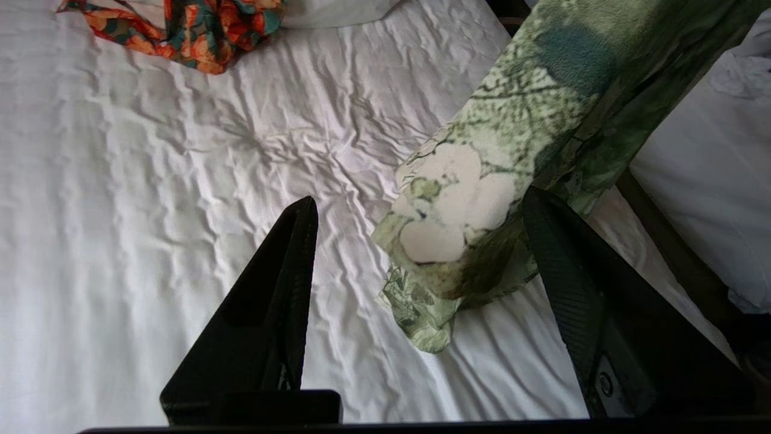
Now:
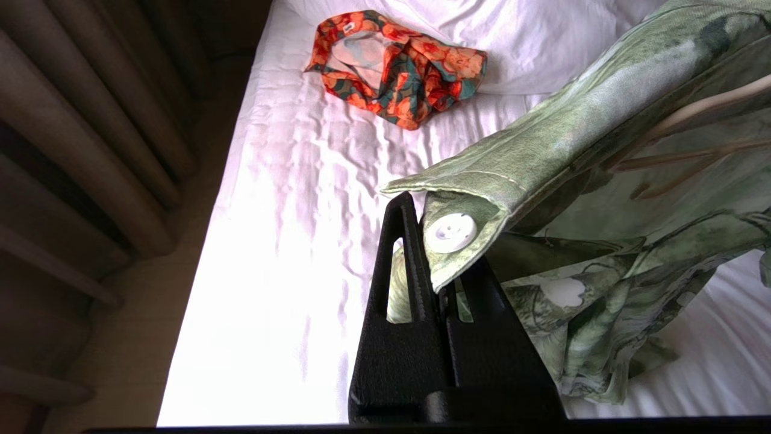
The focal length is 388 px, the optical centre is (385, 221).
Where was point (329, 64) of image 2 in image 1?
[91, 1]
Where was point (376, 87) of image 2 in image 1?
[161, 26]
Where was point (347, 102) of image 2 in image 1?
[128, 48]
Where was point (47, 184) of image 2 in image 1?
out of view
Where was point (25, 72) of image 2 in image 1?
out of view
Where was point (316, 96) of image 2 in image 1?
[82, 42]
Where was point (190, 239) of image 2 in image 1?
out of view
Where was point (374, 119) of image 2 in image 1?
[169, 65]
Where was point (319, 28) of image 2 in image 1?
out of view
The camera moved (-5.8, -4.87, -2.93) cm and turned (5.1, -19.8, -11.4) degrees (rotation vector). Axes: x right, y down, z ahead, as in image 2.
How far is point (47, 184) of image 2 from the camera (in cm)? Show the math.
Same point in image 1: out of view, so can't triangulate
Depth by eye ~ 104.8 cm
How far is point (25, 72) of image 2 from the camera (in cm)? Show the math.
Same point in image 1: out of view, so can't triangulate
Depth by eye ~ 83.8 cm
